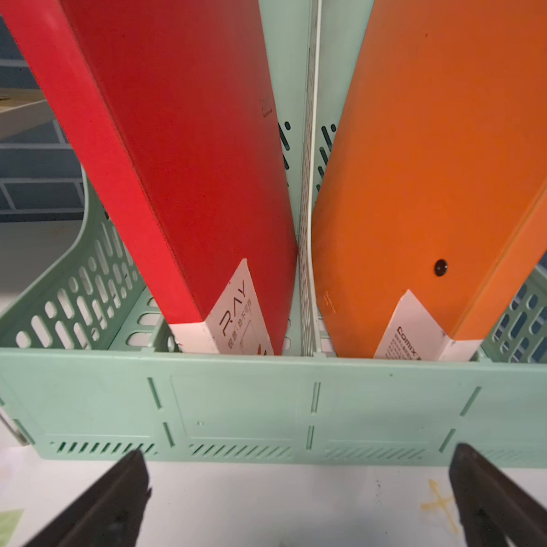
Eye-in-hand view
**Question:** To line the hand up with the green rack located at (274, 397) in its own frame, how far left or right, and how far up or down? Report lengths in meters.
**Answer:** 0.01 m left, then 0.03 m down

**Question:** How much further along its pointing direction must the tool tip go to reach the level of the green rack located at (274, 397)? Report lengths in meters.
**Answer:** 0.05 m

